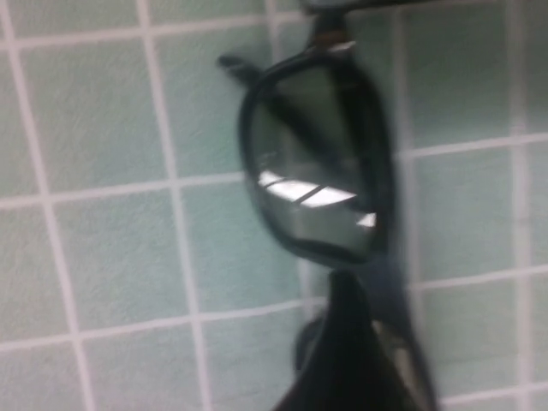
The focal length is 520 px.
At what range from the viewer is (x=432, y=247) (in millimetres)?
183

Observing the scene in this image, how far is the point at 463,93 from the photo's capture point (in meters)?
0.17

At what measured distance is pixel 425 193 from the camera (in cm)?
17.9

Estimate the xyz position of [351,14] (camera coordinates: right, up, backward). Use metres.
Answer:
(0.025, 0.064, -0.165)

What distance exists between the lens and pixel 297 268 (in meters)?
0.18

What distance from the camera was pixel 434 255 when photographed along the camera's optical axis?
0.18m

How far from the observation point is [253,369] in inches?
7.25

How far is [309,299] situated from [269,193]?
40mm

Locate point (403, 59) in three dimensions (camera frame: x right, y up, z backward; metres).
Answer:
(0.043, 0.051, -0.170)

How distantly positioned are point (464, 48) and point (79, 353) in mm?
163

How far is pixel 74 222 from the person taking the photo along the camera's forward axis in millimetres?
167

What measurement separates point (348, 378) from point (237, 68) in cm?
11.6

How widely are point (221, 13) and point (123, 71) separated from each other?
3.5 centimetres

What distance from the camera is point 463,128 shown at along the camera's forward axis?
177 mm

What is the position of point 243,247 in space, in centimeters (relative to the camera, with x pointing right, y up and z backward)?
(-1.0, -1.1, -17.5)

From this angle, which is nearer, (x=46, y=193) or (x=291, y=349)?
(x=46, y=193)

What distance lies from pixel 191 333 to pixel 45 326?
0.05 meters

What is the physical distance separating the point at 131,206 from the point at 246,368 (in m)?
0.07

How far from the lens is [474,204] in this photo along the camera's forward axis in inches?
7.18
